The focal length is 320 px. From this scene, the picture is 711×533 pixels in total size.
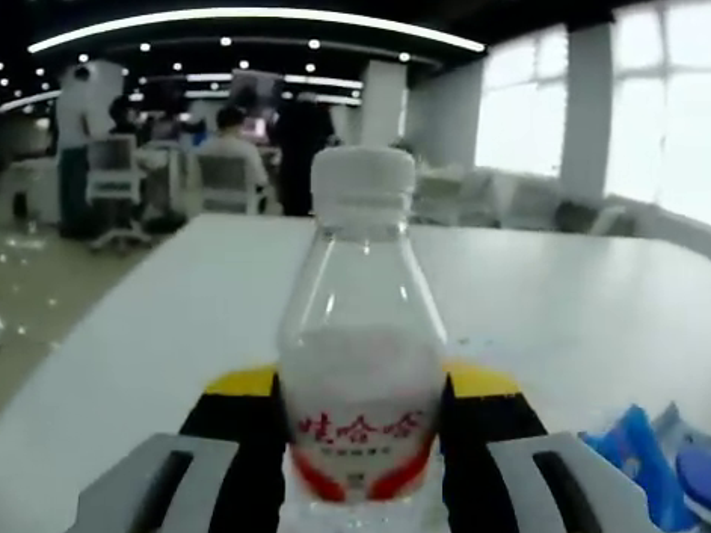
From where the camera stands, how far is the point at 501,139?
352.7cm

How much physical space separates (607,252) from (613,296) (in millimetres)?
465

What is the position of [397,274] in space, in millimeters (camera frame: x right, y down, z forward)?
(11, 2, 86)

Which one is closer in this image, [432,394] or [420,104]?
[432,394]

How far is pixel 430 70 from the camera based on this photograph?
16.543ft

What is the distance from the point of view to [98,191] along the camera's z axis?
1.868 m

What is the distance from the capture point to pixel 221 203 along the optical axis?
2.086 m

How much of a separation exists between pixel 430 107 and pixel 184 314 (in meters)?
6.119

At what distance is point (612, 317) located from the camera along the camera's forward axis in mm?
423

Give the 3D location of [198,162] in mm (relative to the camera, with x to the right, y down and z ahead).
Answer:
(-1102, -700, 1961)

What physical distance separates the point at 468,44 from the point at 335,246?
14.744 feet

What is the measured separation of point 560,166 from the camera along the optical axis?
2.606m

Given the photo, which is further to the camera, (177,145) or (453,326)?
(177,145)

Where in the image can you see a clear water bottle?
(361, 375)

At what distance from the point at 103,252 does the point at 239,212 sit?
1.453 meters

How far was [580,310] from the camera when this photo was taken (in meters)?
0.450

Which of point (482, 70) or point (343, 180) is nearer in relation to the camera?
point (343, 180)

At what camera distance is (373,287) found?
0.084m
